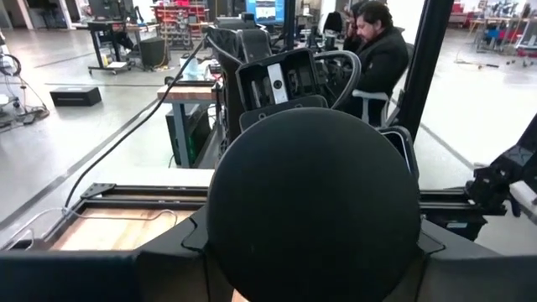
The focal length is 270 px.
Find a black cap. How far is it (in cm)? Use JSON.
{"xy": [314, 208], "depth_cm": 6.3}
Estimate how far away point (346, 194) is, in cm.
6.3
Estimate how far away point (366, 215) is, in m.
0.063
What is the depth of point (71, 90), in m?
3.463
